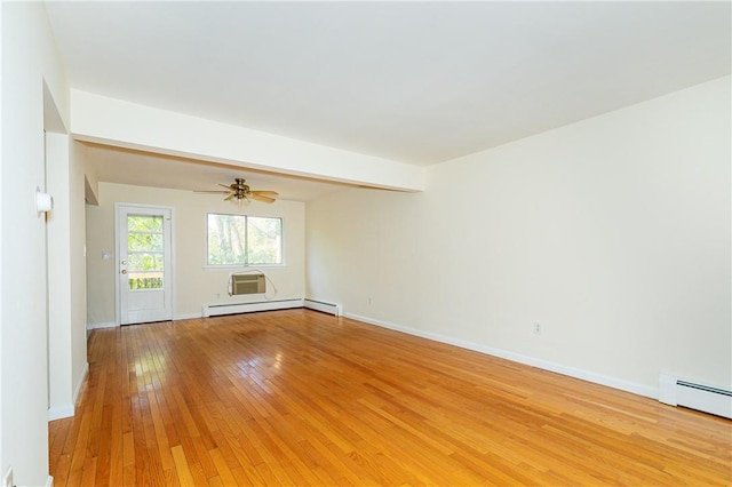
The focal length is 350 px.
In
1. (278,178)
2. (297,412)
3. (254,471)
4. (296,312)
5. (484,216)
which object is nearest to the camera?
(254,471)

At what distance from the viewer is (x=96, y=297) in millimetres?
5773

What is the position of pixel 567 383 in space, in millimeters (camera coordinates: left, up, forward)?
(-1880, -1305, 3260)

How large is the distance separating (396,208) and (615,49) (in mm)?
3641

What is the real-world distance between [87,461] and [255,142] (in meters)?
2.77

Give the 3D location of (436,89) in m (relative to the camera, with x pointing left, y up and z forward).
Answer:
(-0.54, 1.17, 2.67)

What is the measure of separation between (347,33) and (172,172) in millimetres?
4119

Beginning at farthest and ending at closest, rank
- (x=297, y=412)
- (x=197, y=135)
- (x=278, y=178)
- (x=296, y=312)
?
1. (x=296, y=312)
2. (x=278, y=178)
3. (x=197, y=135)
4. (x=297, y=412)

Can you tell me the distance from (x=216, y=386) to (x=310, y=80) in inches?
108

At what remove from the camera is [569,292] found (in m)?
3.48

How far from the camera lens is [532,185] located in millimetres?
3783

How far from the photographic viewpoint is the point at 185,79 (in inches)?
98.6

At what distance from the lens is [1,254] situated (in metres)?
1.17

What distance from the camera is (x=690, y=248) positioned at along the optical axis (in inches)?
108

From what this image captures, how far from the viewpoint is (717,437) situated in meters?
2.33

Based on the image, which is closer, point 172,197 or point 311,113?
point 311,113

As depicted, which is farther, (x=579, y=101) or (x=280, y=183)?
(x=280, y=183)

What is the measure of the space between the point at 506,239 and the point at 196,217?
5.61 metres

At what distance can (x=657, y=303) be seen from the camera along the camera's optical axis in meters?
2.91

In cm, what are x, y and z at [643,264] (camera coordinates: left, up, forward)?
(-236, -18, 298)

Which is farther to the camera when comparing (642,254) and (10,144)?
(642,254)

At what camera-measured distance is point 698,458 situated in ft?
6.85

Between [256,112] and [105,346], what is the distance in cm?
380
